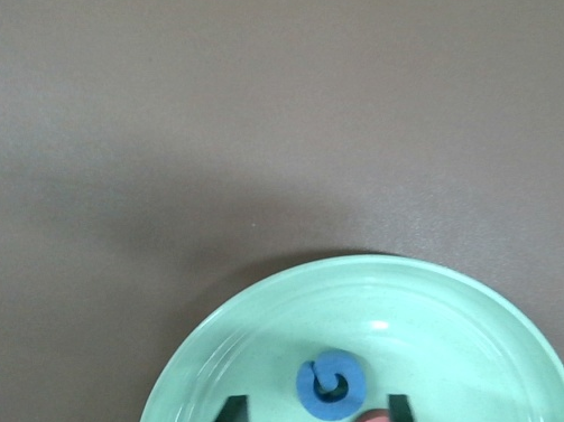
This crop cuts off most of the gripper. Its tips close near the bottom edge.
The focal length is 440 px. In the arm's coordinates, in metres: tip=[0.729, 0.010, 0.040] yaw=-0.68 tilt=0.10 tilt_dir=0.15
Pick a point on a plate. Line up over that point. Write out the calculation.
Plate: pixel (490, 356)
Going straight down, the gripper lands at: (316, 387)
Gap right in the image ≈ 0.080 m
Gap up in the image ≈ 0.011 m
Image right, in the arm's axes = (cos(yaw), sin(yaw)) = (cos(-0.68), sin(-0.68)) = (0.778, -0.629)
Image up, in the arm's axes = (-sin(yaw), cos(yaw)) = (0.629, 0.778)
Move = gap right × image right + gap up × image up = 0.080 × (0.778, -0.629) + 0.011 × (0.629, 0.778) = (0.069, -0.042) m
New position = tip + move = (0.729, 0.010) + (0.069, -0.042) = (0.798, -0.032) m
Length of the move = √(0.069² + (-0.042)²) = 0.081 m
Lined up before moving (within 0.02 m)? 0.081 ≥ 0.02, so no
